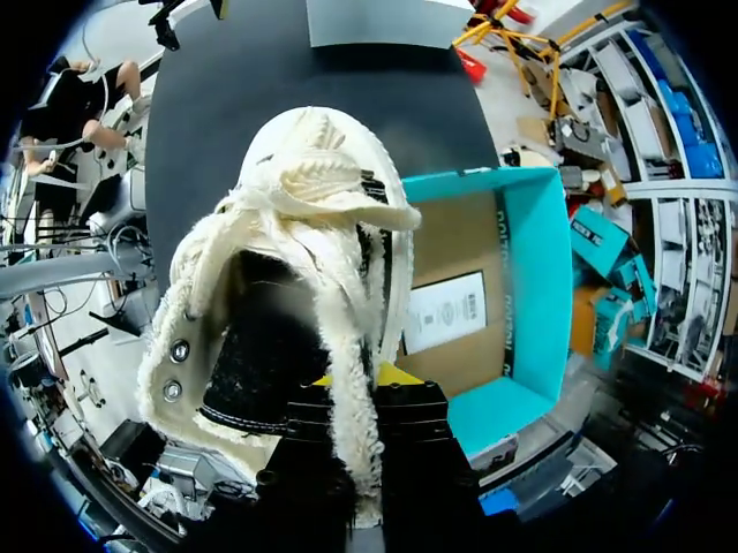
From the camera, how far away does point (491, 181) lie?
291 mm

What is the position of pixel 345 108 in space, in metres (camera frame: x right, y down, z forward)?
(-0.039, -0.274, 0.339)

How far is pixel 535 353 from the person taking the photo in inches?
13.64

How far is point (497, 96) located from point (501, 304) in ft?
4.904

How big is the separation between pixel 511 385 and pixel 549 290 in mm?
223

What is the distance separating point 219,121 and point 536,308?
63.7 cm

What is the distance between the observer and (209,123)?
306mm

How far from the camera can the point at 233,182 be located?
12.98 inches

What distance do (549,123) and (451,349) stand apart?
1679mm

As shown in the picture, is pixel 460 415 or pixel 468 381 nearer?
pixel 460 415

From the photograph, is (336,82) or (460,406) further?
(460,406)

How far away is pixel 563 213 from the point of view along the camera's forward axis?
0.251 meters

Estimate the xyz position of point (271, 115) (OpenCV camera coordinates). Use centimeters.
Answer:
(-16.4, -26.4, 32.4)

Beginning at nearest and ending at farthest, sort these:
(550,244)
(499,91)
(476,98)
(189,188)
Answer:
1. (550,244)
2. (189,188)
3. (476,98)
4. (499,91)

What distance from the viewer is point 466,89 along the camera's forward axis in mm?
359

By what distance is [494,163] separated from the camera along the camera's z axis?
38.6 cm

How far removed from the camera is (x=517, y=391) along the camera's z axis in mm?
376

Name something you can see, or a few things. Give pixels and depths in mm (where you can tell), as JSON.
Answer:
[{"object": "shoebox", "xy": [526, 289], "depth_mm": 353}, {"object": "shoe", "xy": [288, 265]}]
